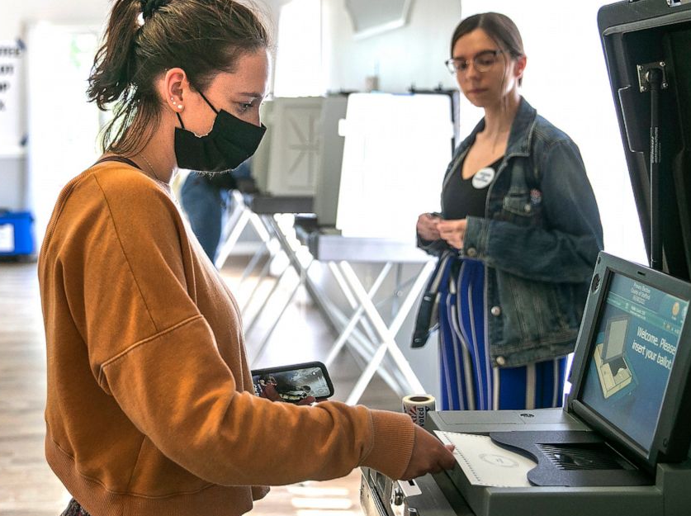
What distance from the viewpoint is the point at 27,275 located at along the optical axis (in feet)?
27.0

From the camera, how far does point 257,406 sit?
963 millimetres

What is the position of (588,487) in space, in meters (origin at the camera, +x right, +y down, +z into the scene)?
(0.24, 0.23, 0.94)

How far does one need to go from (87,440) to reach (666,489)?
631 millimetres

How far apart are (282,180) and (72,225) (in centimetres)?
362

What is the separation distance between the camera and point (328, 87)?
21.5ft

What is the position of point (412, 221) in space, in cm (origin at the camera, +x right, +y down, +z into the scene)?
(24, -13, 340)

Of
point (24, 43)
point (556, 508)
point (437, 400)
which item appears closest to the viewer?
point (556, 508)

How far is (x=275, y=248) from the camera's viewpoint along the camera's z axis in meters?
7.81

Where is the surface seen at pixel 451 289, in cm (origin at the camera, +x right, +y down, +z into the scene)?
(26, 8, 235)

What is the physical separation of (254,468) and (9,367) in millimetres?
4499

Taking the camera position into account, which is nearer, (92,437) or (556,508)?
(556,508)

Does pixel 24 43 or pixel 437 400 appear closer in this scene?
pixel 437 400

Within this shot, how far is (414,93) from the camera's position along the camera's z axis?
3.51 m

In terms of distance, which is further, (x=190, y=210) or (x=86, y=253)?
(x=190, y=210)

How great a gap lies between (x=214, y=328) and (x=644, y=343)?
483 millimetres

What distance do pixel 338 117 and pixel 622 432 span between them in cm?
307

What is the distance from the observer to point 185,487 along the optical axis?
3.63 ft

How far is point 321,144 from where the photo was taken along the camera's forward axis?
3.98 metres

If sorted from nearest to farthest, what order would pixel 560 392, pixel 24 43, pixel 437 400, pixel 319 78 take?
pixel 560 392, pixel 437 400, pixel 319 78, pixel 24 43

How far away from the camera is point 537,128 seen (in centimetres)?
221

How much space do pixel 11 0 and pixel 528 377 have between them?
26.5 feet

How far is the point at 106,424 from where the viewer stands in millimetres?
1095
